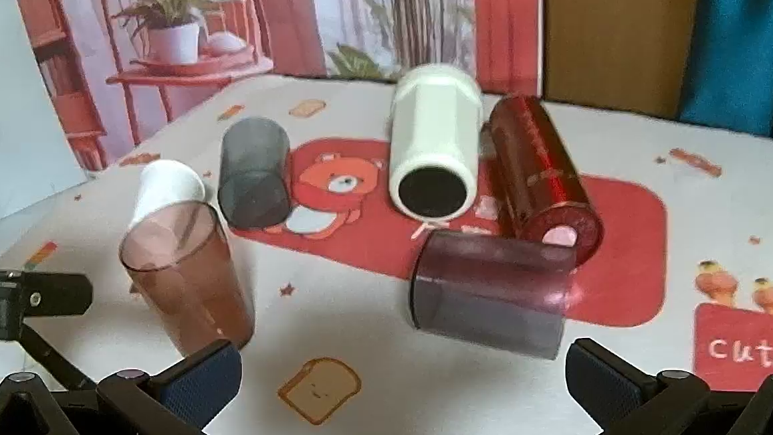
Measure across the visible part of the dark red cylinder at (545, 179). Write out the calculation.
True size ≈ 5.8 cm
Edges: (505, 199), (573, 166)
Size in pixels = √((573 − 505)² + (199 − 166)²) = 76 px
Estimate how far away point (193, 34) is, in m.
0.887
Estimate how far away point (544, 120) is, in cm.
41.9
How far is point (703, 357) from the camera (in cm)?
27.7
